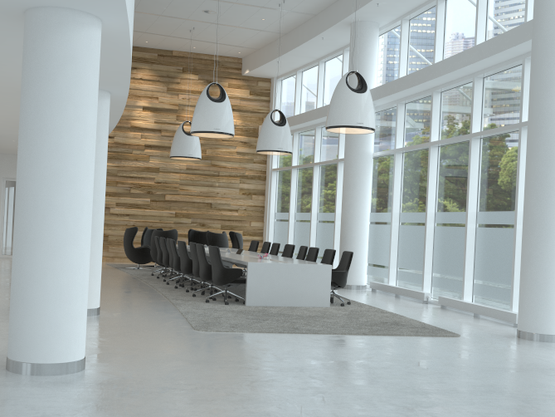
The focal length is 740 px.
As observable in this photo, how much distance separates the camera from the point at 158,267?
68.0 ft

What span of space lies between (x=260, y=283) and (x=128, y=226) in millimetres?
11395

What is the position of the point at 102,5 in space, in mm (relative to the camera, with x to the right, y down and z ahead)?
(-1447, -1674, 6095)

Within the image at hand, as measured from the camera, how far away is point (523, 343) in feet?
31.4

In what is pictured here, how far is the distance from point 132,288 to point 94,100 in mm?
8323

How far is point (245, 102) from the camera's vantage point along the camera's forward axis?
23829 mm

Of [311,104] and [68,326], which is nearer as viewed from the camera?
[68,326]

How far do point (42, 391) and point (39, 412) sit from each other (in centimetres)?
62

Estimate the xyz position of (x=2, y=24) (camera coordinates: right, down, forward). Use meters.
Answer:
(-2.56, -1.71, 6.86)

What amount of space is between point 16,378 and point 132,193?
17.0m

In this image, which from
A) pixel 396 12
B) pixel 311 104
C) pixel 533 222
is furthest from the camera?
pixel 311 104

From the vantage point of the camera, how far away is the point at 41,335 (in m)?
6.13

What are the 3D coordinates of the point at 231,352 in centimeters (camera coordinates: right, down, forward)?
(-49, 152, 772)

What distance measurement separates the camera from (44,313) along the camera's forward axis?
614cm

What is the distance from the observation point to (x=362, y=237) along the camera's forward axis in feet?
55.4

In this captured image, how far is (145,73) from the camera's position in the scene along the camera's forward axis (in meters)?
22.9

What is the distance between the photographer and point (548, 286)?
32.2ft

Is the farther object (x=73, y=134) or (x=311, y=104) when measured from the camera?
(x=311, y=104)

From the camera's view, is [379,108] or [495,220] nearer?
[495,220]

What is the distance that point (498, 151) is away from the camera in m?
12.7

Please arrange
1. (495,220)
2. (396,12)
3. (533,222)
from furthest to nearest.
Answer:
1. (396,12)
2. (495,220)
3. (533,222)

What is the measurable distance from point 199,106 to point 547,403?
9.78 m

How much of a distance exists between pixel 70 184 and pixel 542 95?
21.8 feet
